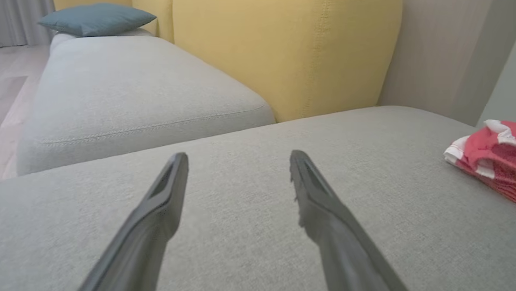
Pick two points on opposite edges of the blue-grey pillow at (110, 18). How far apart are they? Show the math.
Real span ≈ 65.7 cm
Edges: (38, 22), (155, 17)
Apparent span = sqrt((155 - 38)^2 + (22 - 17)^2) = 117 px
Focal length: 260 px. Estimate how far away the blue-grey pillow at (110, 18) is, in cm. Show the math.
Depth = focal length * real span / apparent span = 260 * 65.7 / 117 = 146.0 cm
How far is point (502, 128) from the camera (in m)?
0.326
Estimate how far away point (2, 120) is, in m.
1.231
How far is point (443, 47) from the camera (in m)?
0.625
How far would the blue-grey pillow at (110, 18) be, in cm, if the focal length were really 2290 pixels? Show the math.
Depth = focal length * real span / apparent span = 2290 * 65.7 / 117 = 1285.9 cm
